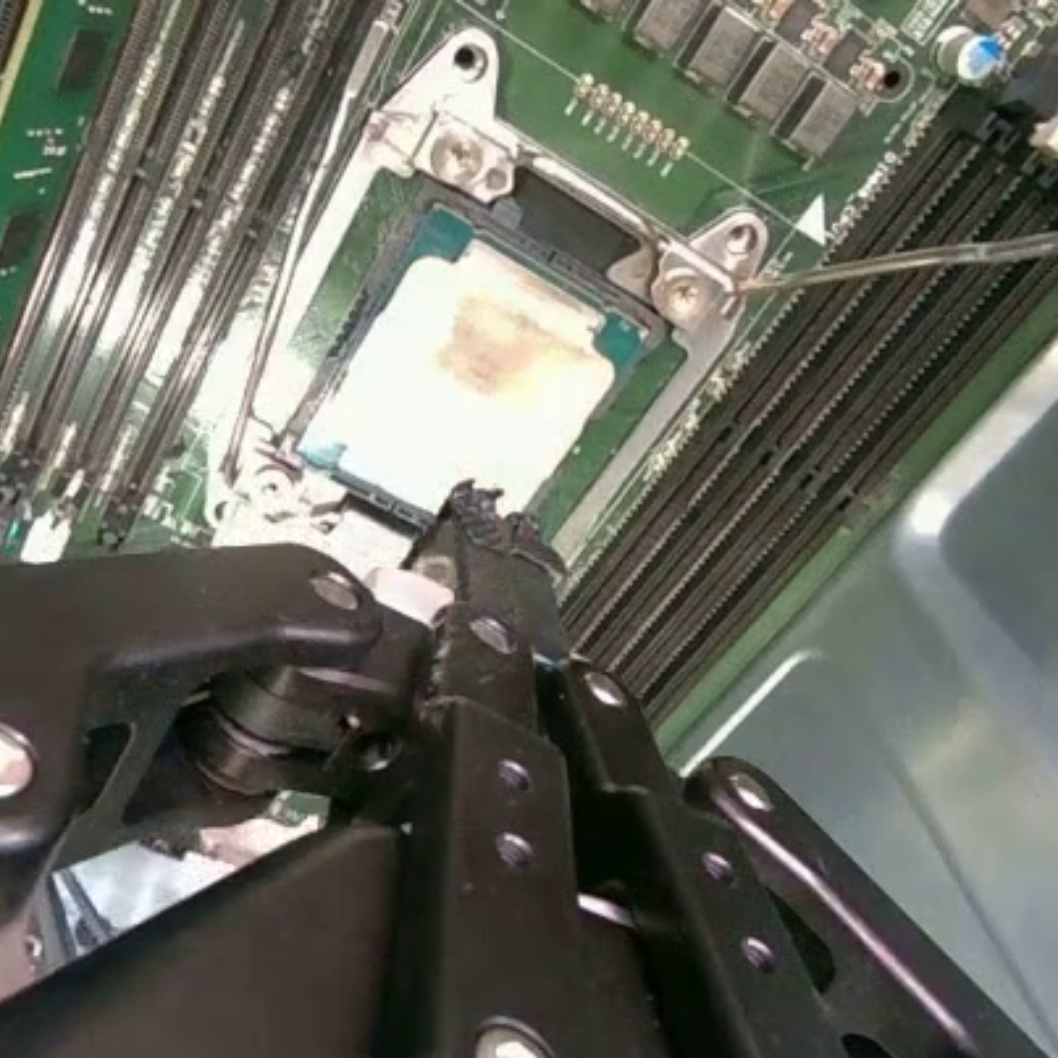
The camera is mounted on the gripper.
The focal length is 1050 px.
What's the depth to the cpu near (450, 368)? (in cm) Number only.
18.8
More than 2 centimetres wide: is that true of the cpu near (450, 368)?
Yes
